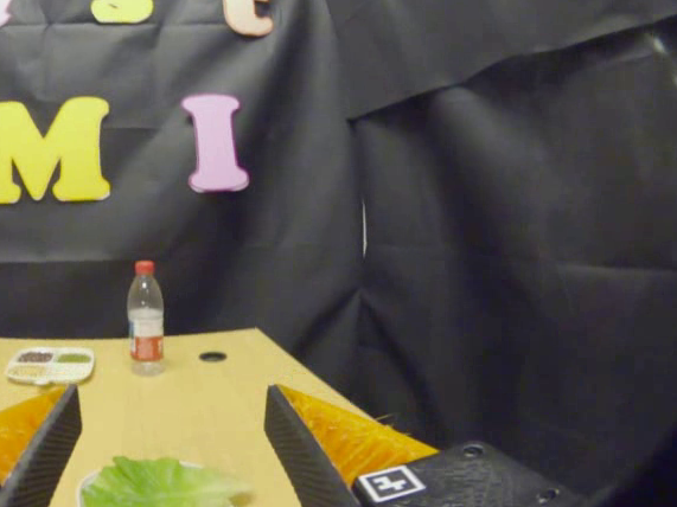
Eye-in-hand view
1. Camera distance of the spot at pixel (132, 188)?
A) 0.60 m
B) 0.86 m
B
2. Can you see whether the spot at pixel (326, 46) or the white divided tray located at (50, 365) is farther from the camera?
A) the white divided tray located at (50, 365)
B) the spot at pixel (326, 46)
B
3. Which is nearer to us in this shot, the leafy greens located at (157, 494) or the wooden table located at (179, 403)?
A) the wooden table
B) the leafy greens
B
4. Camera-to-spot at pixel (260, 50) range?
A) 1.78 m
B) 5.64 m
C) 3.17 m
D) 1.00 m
D
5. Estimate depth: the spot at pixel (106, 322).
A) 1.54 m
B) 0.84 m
B
